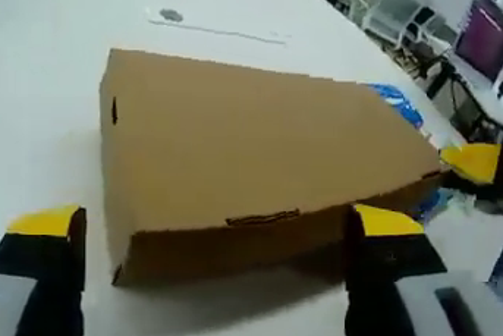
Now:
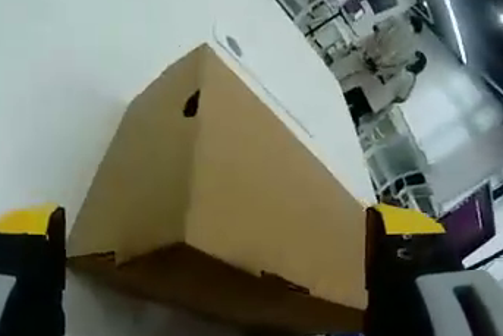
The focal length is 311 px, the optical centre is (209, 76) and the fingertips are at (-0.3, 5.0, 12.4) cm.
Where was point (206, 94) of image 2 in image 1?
[121, 95]
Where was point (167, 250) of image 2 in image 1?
[137, 243]
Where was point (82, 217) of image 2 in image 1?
[106, 240]
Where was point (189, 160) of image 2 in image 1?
[127, 158]
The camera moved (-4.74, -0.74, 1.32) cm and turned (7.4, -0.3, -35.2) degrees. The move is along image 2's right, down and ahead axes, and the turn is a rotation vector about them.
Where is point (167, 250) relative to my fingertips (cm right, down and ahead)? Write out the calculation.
Match in image 1: (137, 243)
Lens distortion: too large to triangulate
Depth by eye ≈ 10.2 cm
Right of the camera ≈ -1.6 cm
Down from the camera ≈ 6.5 cm
Offset = (right, down, depth) − fingertips = (-1.6, 6.5, 10.2) − (-0.3, 5.0, 12.4) = (-1.3, 1.5, -2.2) cm
Is that point where the fingertips would close? maybe
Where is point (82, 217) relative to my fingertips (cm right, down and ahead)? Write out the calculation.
Match in image 1: (106, 240)
Lens distortion: too large to triangulate
Depth by eye ≈ 15.9 cm
Right of the camera ≈ -7.5 cm
Down from the camera ≈ 8.4 cm
Offset = (right, down, depth) − fingertips = (-7.5, 8.4, 15.9) − (-0.3, 5.0, 12.4) = (-7.2, 3.4, 3.5) cm
Is that point where the fingertips would close? no
